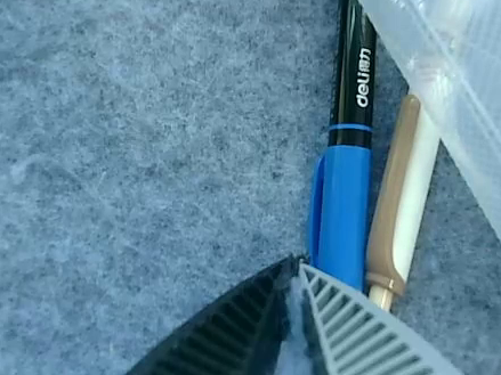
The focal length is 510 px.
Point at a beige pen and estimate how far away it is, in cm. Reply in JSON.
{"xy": [396, 221], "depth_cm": 12.7}
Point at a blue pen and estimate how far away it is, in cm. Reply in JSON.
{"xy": [339, 208], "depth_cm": 12.8}
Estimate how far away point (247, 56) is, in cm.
14.3
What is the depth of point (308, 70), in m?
0.141
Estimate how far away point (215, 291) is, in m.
0.138
